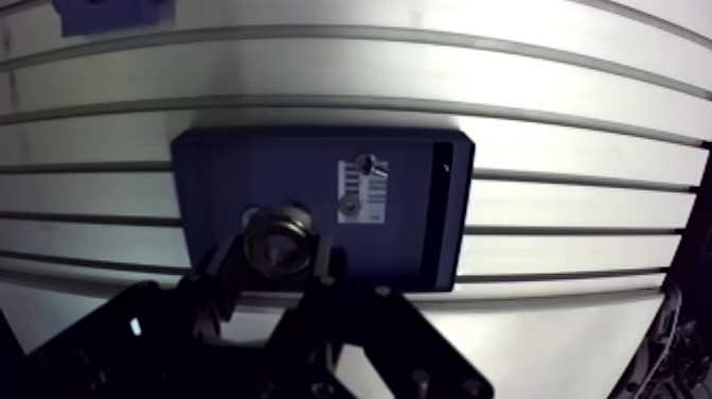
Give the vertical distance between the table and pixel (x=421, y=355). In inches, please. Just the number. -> 8.4
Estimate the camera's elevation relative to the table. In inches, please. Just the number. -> 11.2
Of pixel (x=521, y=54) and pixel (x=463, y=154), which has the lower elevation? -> pixel (x=521, y=54)
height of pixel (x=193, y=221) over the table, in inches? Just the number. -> 1.0
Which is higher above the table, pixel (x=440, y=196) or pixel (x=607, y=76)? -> pixel (x=440, y=196)
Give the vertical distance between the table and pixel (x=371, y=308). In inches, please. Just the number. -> 7.4
